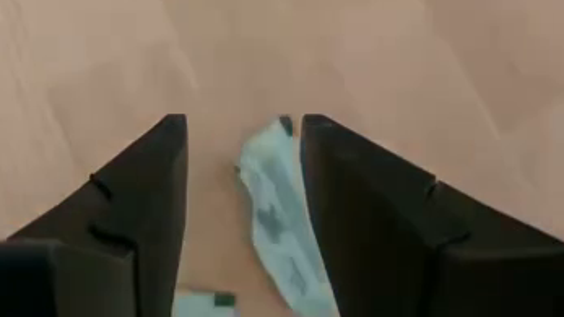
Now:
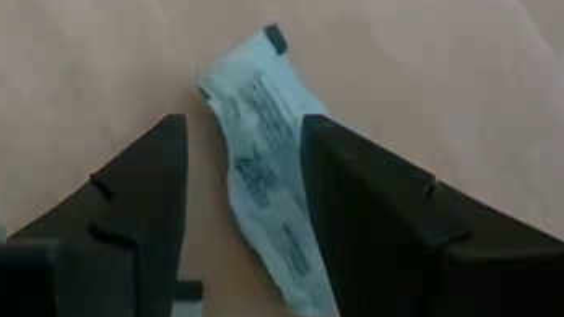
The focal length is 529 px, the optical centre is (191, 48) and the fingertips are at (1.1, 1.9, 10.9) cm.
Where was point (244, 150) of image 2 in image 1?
[264, 206]
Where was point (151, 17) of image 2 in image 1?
[201, 111]
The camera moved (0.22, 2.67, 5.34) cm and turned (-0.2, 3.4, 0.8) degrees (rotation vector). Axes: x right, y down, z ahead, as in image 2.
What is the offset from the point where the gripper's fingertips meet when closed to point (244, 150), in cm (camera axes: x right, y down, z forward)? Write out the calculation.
Match in image 1: (264, 206)
Lens distortion: small
Without the rotation = (264, 206) rotated by (0.2, -3.4, -0.8) degrees = (234, 202)
Disparity in y = 202 − 150 = 52 px
Pixels from centre = 202 − 48 = 154 px
Depth = (focal length × move down − pixels from centre × move ahead) ÷ disparity = (529 × 2.67 − 154 × 5.34) ÷ 52 = (1412.43 − 822.36) ÷ 52 = 590.07 ÷ 52 = 11.3 cm
Right of the camera = (x − centre x) × depth ÷ focal length = (244 − 191) × 11.3 ÷ 529 = 1.1 cm
Down from the camera = (y − centre y) × depth ÷ focal length = (150 − 48) × 11.3 ÷ 529 = 2.2 cm
From the fingertips = (right, down, depth) − fingertips = (1.1, 2.2, 11.3) − (1.1, 1.9, 10.9) = (0.0, 0.3, 0.4) cm
Would the fingertips close on that exact spot? yes
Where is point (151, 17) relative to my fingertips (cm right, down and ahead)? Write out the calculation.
Match in image 1: (201, 111)
Lens distortion: small
Without the rotation = (201, 111) rotated by (0.2, -3.4, -0.8) degrees = (170, 109)
Disparity in y = 109 − 17 = 92 px
Pixels from centre = 109 − 48 = 61 px
Depth = (focal length × move down − pixels from centre × move ahead) ÷ disparity = (529 × 2.67 − 61 × 5.34) ÷ 92 = (1412.43 − 325.74) ÷ 92 = 1086.69 ÷ 92 = 11.8 cm
Right of the camera = (x − centre x) × depth ÷ focal length = (151 − 191) × 11.8 ÷ 529 = -0.9 cm
Down from the camera = (y − centre y) × depth ÷ focal length = (17 − 48) × 11.8 ÷ 529 = -0.7 cm
From the fingertips = (right, down, depth) − fingertips = (-0.9, -0.7, 11.8) − (1.1, 1.9, 10.9) = (-2.0, -2.6, 0.9) cm
Would the fingertips close on that exact spot? no
